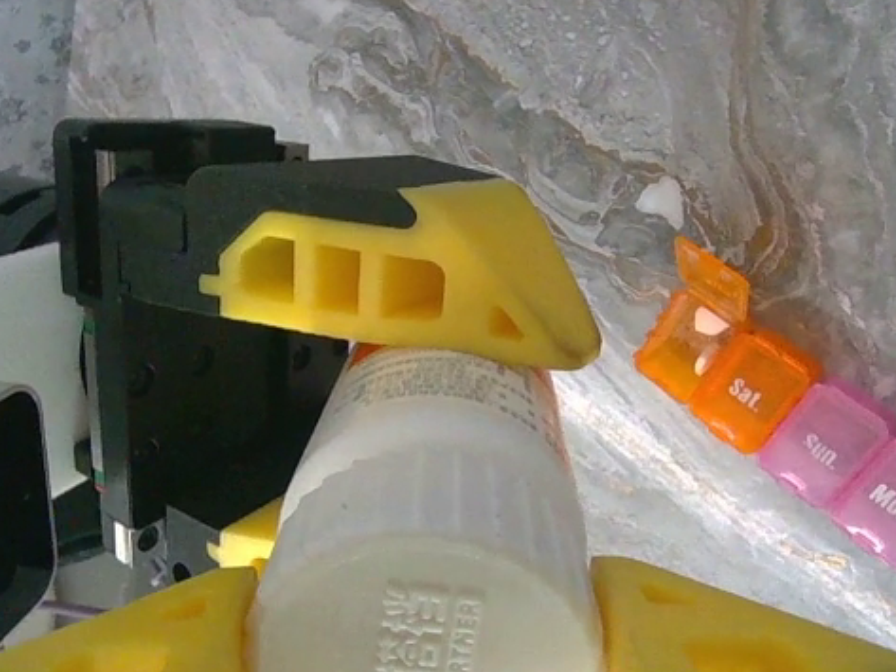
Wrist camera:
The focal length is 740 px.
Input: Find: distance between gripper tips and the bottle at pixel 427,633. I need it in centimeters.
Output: Looks like 1.6 cm.
